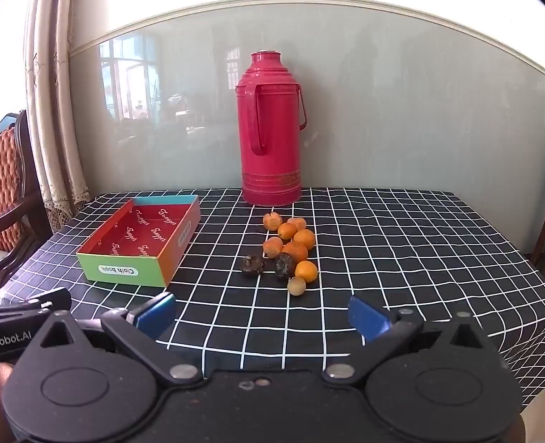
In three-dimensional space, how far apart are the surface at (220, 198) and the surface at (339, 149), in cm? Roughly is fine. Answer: approx. 34 cm
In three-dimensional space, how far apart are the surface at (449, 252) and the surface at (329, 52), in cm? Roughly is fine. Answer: approx. 55 cm
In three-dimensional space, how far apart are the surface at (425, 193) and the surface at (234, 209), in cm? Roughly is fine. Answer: approx. 55 cm
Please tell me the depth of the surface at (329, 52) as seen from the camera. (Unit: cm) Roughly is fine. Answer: approx. 58 cm
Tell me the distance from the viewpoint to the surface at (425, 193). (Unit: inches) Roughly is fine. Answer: approx. 27 in
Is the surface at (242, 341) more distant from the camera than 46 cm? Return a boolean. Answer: false
